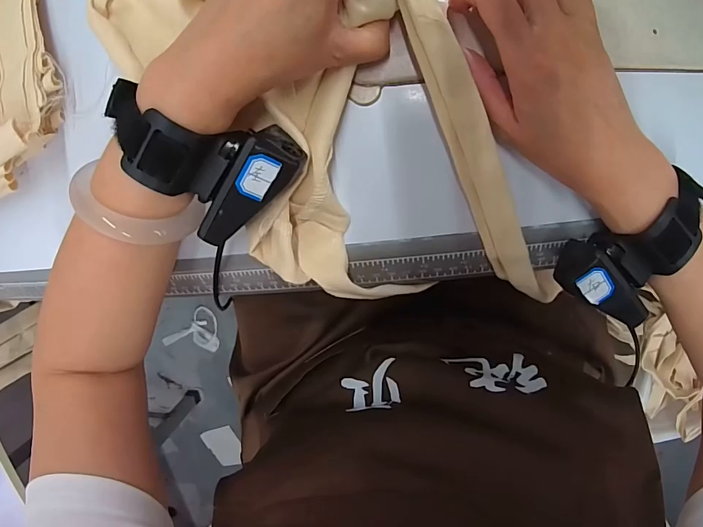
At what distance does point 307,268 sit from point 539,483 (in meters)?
0.175

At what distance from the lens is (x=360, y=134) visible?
0.837 ft

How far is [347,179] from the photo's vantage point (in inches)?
10.43

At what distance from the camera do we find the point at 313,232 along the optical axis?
0.271 metres

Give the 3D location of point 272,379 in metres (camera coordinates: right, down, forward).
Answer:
(-0.077, 0.116, 0.430)

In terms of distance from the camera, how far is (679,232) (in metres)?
0.194

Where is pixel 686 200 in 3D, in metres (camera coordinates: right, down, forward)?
(0.187, -0.030, 0.196)

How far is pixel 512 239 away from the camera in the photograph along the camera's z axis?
10.14 inches

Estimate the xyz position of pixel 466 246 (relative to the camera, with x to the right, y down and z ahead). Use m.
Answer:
(0.072, -0.010, 0.275)

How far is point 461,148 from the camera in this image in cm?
23.3

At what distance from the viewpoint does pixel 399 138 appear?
9.93 inches

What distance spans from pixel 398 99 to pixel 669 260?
0.603 ft

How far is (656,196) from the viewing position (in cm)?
19.7

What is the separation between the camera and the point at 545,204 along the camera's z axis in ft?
0.829
